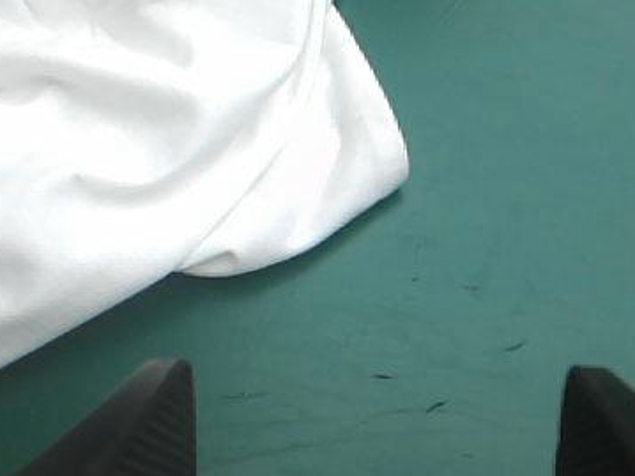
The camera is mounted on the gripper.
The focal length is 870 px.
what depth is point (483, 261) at around 29.3 cm
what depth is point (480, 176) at around 30.6 cm
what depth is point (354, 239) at around 29.7 cm
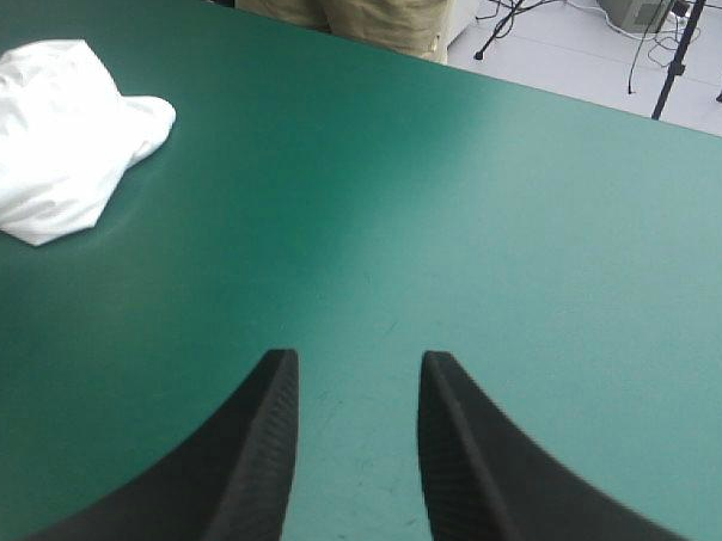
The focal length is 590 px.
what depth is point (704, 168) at around 64.5 cm
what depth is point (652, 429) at around 43.7 cm
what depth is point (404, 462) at around 40.6 cm
